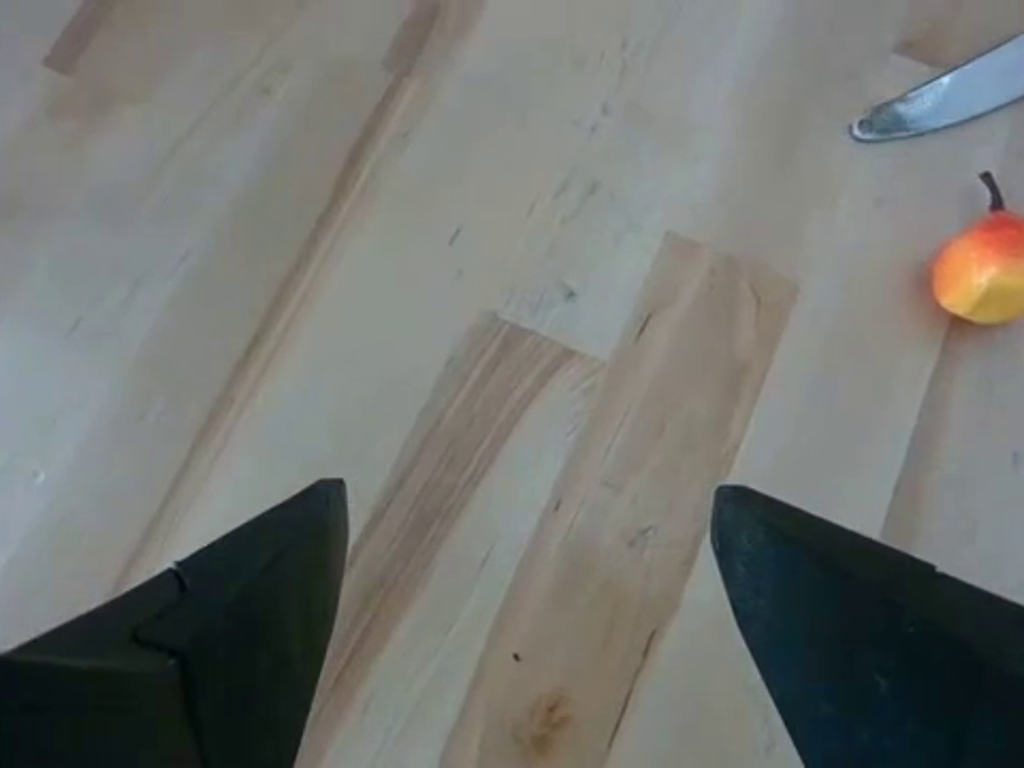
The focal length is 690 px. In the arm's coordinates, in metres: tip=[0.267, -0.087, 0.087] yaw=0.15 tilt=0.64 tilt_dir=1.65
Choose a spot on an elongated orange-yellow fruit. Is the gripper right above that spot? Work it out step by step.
Elongated orange-yellow fruit: at (1005, 263)
Going straight down, the gripper lands at: (490, 548)
Offset right in the image ≈ 0.134 m
Offset up in the image ≈ 0.072 m
Image right, in the arm's axes = (cos(yaw), sin(yaw)) = (cos(0.15), sin(0.15)) = (0.989, 0.149)
Image up, in the arm's axes = (-sin(yaw), cos(yaw)) = (-0.149, 0.989)
Move = offset right · image right + offset up · image up = 0.134 · (0.989, 0.149) + 0.072 · (-0.149, 0.989) = (0.122, 0.091) m
Target = tip + move = (0.267, -0.087) + (0.122, 0.091) = (0.389, 0.004) m
Length of the move = √(0.122² + 0.091²) = 0.152 m
Lined up (within 0.02 m)? 0.152 ≥ 0.02, so no
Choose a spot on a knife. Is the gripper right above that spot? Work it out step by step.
Knife: at (920, 114)
Going straight down, the gripper lands at: (490, 548)
Offset right in the image ≈ 0.139 m
Offset up in the image ≈ 0.136 m
Image right, in the arm's axes = (cos(yaw), sin(yaw)) = (cos(0.15), sin(0.15)) = (0.989, 0.149)
Image up, in the arm's axes = (-sin(yaw), cos(yaw)) = (-0.149, 0.989)
Move = offset right · image right + offset up · image up = 0.139 · (0.989, 0.149) + 0.136 · (-0.149, 0.989) = (0.117, 0.155) m
Target = tip + move = (0.267, -0.087) + (0.117, 0.155) = (0.384, 0.068) m
Length of the move = √(0.117² + 0.155²) = 0.194 m
Lined up (within 0.02 m)? 0.194 ≥ 0.02, so no
